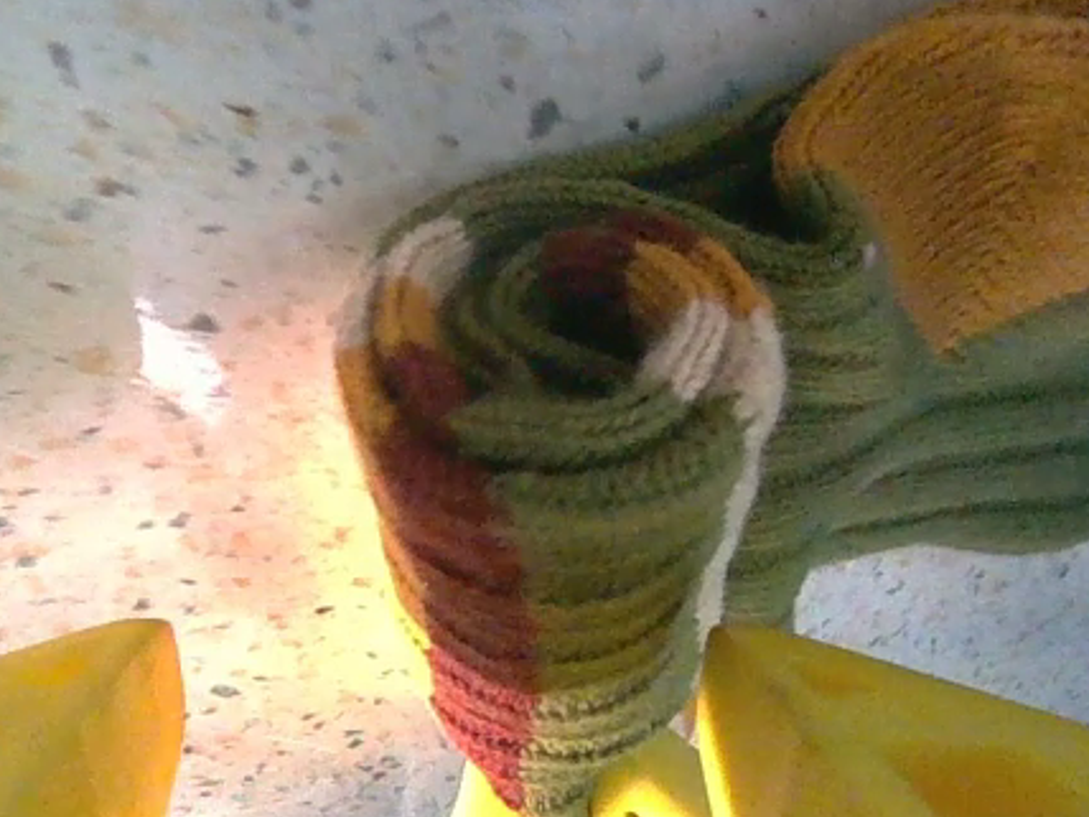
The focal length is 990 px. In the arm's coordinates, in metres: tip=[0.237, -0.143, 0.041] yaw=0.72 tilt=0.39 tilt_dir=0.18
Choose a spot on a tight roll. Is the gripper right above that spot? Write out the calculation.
Tight roll: at (558, 441)
Spot straight below the gripper: (436, 671)
Gap right in the picture ≈ 0.012 m
Gap up in the picture ≈ 0.026 m
Picture right, in the arm's axes = (cos(yaw), sin(yaw)) = (cos(0.72), sin(0.72)) = (0.752, 0.659)
Picture up, in the arm's axes = (-sin(yaw), cos(yaw)) = (-0.659, 0.752)
Move = gap right * picture right + gap up * picture up = 0.012 * (0.752, 0.659) + 0.026 * (-0.659, 0.752) = (-0.008, 0.027) m
Target = tip + move = (0.237, -0.143) + (-0.008, 0.027) = (0.229, -0.116) m
Distance to move = sqrt((-0.008)^2 + 0.027^2) = 0.028 m
Lined up (within 0.02 m)? 0.028 >= 0.02, so no
